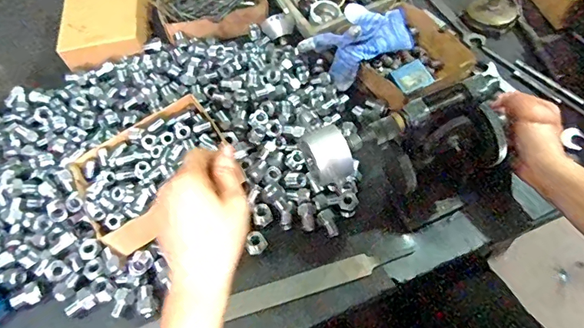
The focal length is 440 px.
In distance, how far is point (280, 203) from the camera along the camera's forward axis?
1.674 ft

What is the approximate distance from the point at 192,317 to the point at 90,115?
410 mm

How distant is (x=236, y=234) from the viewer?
1.096 ft

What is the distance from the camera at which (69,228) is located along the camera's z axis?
0.509 meters

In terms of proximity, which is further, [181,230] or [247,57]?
[247,57]

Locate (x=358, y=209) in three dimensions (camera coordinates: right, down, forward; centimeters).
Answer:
(7.7, 5.1, 50.5)

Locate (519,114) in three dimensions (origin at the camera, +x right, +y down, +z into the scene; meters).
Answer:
(0.252, -0.056, 0.472)

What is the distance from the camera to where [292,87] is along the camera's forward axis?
0.610 m

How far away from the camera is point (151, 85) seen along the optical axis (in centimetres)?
61.9

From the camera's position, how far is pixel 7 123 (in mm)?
625

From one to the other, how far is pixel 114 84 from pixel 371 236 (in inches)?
16.95

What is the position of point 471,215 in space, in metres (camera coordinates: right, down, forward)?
(0.207, 0.059, 0.501)

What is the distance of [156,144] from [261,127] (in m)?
0.136

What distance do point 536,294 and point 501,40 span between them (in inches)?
26.77

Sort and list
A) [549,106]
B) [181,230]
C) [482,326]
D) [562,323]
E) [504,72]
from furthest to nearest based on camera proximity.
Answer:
[562,323], [504,72], [482,326], [549,106], [181,230]

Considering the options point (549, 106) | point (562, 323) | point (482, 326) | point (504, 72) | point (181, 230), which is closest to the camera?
point (181, 230)

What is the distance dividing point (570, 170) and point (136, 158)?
1.511ft

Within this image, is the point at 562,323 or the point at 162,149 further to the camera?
the point at 562,323

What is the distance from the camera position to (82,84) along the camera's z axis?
2.127 feet

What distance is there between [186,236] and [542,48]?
1.949 feet

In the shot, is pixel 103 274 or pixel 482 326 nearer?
pixel 103 274

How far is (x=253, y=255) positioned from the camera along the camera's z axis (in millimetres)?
499

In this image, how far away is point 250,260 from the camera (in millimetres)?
501
